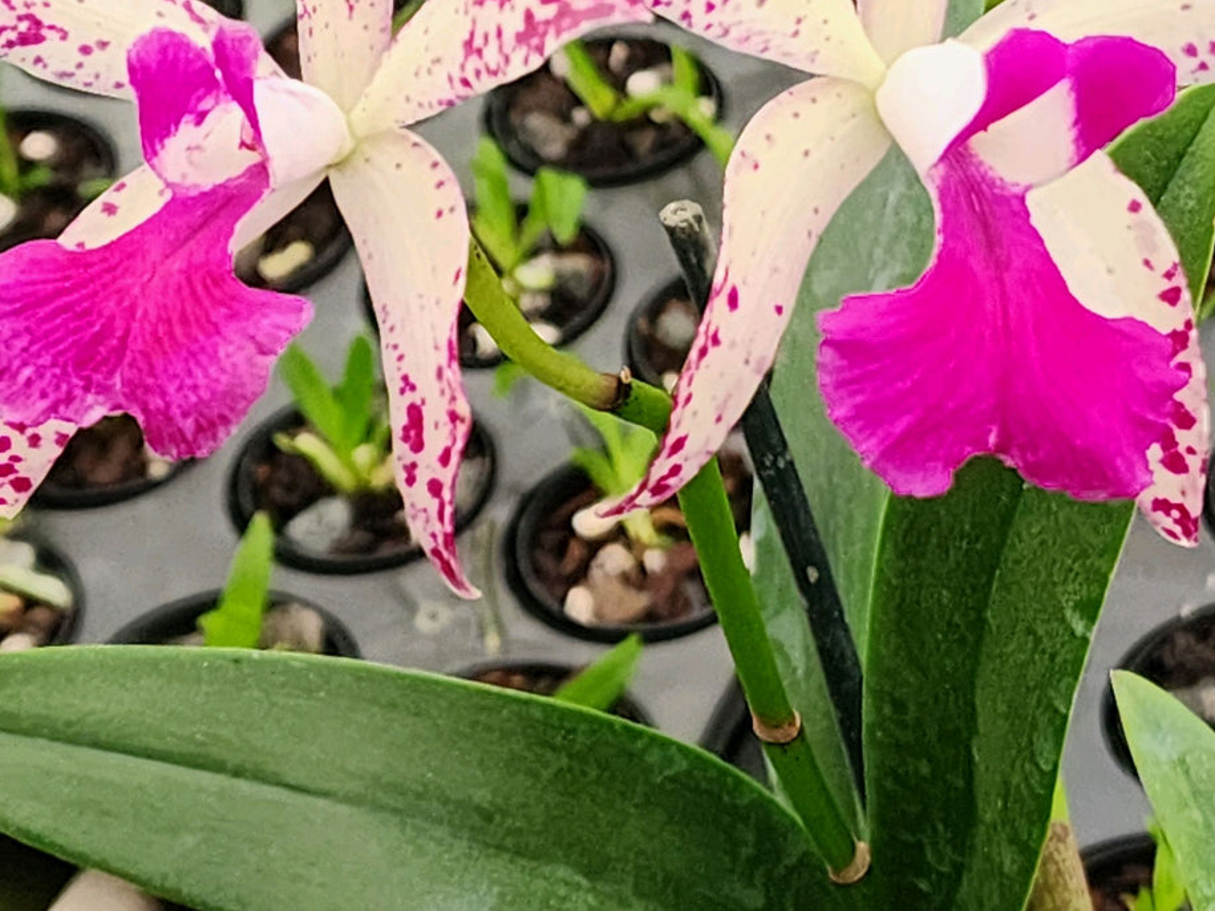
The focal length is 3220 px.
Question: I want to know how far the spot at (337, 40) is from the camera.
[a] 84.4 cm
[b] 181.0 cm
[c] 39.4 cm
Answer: [c] 39.4 cm

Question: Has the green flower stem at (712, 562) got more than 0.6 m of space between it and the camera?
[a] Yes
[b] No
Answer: [b] No

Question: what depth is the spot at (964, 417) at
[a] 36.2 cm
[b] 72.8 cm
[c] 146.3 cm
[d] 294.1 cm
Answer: [a] 36.2 cm

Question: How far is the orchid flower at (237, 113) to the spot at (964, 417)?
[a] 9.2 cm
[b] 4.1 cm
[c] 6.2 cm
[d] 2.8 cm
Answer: [a] 9.2 cm

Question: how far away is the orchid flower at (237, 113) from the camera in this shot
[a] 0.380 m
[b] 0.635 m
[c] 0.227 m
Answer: [a] 0.380 m

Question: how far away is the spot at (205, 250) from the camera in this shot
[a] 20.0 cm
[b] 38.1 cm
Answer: [b] 38.1 cm

